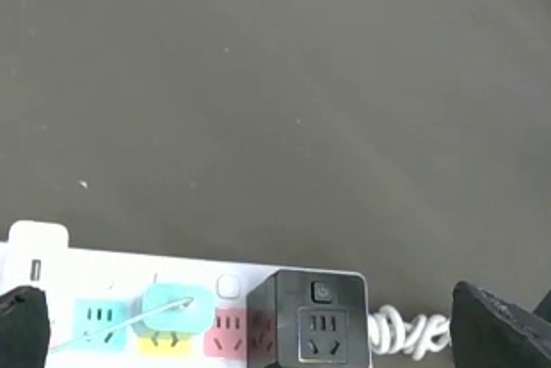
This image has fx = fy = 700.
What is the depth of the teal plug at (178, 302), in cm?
44.1
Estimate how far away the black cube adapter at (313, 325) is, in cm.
43.4
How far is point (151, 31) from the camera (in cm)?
55.9
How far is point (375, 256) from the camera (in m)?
0.542
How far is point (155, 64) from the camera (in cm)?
54.8
